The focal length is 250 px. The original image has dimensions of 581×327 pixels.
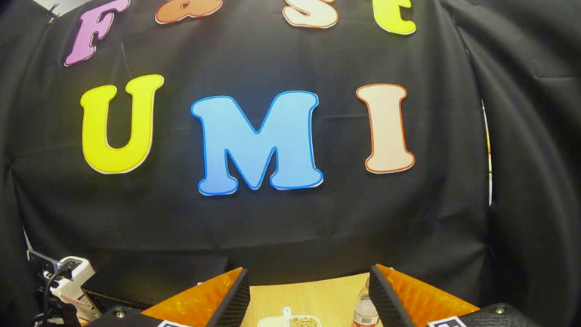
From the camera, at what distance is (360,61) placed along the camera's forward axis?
595 millimetres

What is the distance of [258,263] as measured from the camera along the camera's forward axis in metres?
0.629

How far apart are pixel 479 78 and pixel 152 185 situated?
108.5cm

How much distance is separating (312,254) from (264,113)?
455 millimetres

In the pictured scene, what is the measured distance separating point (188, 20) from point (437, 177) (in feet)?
2.997

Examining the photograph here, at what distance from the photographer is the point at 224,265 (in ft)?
1.612

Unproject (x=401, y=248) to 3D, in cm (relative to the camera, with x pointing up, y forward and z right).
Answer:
(-30.7, 66.2, 35.0)

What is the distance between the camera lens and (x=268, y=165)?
23.38 inches

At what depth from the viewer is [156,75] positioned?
0.532 meters

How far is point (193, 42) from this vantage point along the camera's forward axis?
540 millimetres

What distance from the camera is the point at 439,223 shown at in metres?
0.637

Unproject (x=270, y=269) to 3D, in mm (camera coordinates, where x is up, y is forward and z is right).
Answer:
(-350, 636, -63)

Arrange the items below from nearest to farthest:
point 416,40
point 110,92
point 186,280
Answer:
point 186,280 → point 110,92 → point 416,40

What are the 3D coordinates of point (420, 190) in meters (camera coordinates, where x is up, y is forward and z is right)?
(-0.090, 0.636, 0.384)

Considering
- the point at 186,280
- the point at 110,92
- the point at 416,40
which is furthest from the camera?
the point at 416,40

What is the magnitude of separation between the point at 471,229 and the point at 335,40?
0.817 metres

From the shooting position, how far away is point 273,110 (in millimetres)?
578

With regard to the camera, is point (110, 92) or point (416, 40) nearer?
point (110, 92)

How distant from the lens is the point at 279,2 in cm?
56.9

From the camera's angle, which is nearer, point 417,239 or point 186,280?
point 186,280

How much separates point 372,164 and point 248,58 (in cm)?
45.4

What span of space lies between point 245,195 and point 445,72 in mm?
750

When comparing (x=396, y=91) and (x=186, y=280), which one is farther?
(x=396, y=91)
